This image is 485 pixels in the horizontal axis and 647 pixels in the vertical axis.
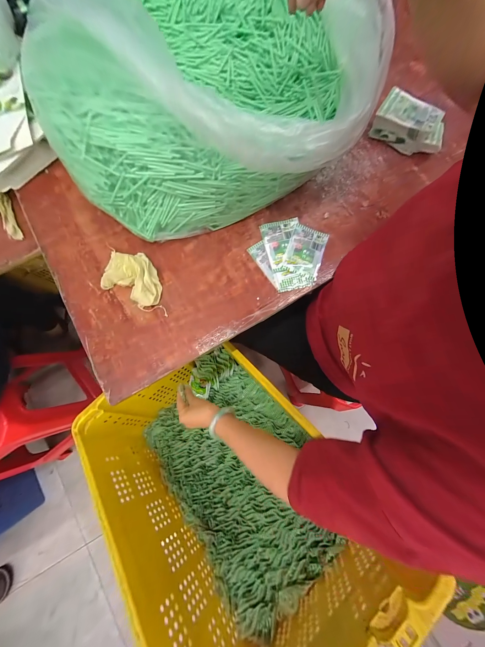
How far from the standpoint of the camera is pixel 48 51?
29.9 centimetres

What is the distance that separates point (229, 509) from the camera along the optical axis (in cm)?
52.7

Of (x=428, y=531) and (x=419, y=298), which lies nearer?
(x=428, y=531)

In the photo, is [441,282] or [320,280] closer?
[441,282]

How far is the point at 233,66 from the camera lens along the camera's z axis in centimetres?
33.9

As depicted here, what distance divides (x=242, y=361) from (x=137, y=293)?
241 millimetres

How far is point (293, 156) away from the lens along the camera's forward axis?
0.995 feet

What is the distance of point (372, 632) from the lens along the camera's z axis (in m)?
0.258

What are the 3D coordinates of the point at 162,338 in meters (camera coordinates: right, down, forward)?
(-0.140, 0.026, 0.377)

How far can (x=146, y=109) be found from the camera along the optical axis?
294 mm

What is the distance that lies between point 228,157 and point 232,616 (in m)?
0.825

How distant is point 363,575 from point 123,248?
697 mm

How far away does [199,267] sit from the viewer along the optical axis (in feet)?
1.328

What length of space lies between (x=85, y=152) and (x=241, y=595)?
860 millimetres

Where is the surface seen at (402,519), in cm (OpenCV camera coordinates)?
(13.6, 16.7, 18.4)

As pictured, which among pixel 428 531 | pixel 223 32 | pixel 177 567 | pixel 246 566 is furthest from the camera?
pixel 246 566

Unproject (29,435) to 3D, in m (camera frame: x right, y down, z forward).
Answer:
(-0.611, 0.321, 0.621)

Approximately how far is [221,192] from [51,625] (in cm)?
170.5

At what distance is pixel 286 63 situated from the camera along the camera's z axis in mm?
351

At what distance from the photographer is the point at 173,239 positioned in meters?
0.406

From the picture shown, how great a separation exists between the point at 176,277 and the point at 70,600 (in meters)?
1.395

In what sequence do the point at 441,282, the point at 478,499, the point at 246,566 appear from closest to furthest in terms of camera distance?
the point at 478,499 → the point at 441,282 → the point at 246,566

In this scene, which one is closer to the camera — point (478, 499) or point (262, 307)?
point (478, 499)
